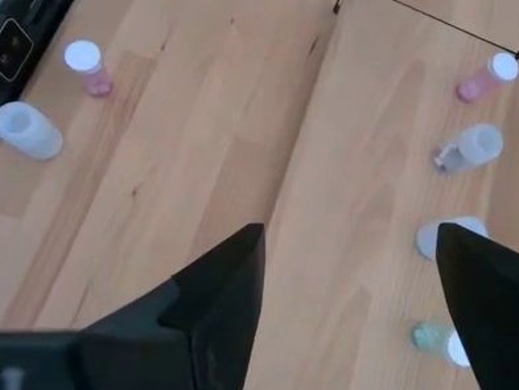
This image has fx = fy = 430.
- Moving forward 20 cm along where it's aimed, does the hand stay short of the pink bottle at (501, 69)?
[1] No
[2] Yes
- [2] Yes
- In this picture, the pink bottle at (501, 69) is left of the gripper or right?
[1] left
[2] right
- [2] right
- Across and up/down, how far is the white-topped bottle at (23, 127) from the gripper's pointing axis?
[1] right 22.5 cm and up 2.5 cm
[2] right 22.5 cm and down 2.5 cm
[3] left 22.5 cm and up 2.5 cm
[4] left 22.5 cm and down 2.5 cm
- [4] left 22.5 cm and down 2.5 cm
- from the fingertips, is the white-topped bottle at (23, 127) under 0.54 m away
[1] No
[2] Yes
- [2] Yes
